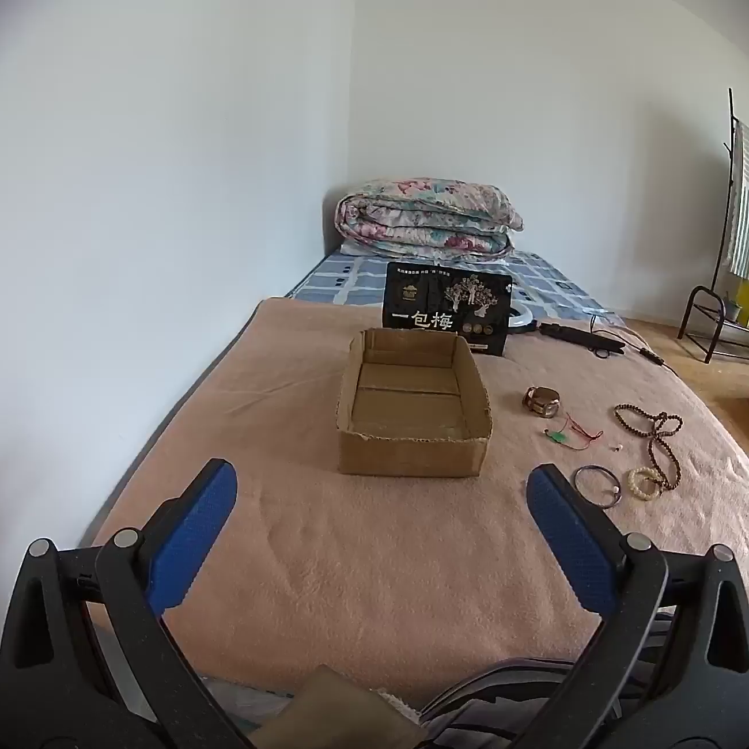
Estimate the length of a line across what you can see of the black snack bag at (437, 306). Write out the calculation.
Real size ~ 23.4 cm
Opposite edges: (384, 300), (508, 315)
Apparent size = sqrt((508 - 384)**2 + (315 - 300)**2) = 125 px
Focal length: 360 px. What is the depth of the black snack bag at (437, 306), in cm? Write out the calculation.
Depth = focal length * real size / apparent size = 360 * 23.4 / 125 = 67.4 cm
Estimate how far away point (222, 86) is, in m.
0.432
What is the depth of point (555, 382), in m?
0.570
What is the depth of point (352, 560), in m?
0.294
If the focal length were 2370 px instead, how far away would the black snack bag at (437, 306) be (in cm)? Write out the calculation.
Depth = focal length * real size / apparent size = 2370 * 23.4 / 125 = 443.7 cm
